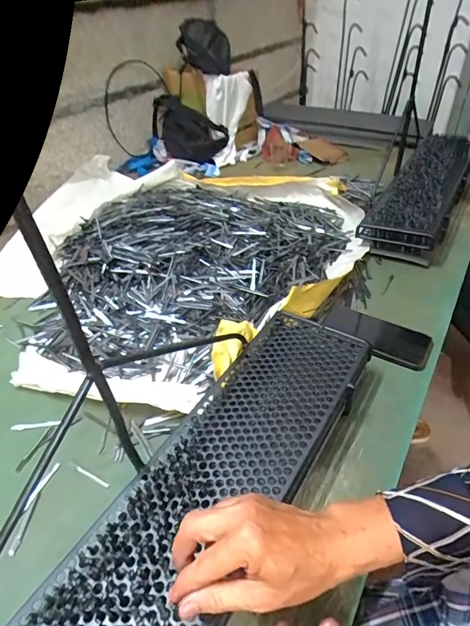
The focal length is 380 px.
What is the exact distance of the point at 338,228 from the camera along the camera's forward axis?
0.901 meters

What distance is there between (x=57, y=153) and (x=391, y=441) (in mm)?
1137

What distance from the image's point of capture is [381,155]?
4.167 feet

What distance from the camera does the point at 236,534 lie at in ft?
0.897

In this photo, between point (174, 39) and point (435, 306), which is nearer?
point (435, 306)

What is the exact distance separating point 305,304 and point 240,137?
3.327 feet

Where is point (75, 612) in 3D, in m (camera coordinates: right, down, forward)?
(-0.129, 0.242, 0.310)

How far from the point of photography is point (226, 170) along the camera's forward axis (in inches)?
52.23

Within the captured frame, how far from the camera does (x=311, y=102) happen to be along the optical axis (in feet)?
7.997

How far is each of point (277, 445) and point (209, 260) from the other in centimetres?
44.0

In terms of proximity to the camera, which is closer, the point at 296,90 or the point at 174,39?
the point at 174,39

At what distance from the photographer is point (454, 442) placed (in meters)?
1.336

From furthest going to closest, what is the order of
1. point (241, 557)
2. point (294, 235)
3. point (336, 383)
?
point (294, 235) → point (336, 383) → point (241, 557)

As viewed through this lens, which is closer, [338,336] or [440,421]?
[338,336]

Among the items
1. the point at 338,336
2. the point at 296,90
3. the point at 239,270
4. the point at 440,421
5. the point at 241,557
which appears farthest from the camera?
the point at 296,90

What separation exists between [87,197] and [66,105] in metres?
0.261

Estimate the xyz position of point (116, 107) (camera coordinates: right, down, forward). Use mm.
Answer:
(-385, -669, 1249)

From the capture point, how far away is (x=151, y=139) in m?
1.387

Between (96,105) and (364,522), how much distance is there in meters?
1.261

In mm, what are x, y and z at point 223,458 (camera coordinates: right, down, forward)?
(-13, 156, 409)

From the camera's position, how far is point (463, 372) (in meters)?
1.424

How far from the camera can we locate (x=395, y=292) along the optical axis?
2.433 feet

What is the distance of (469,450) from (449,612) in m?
1.156
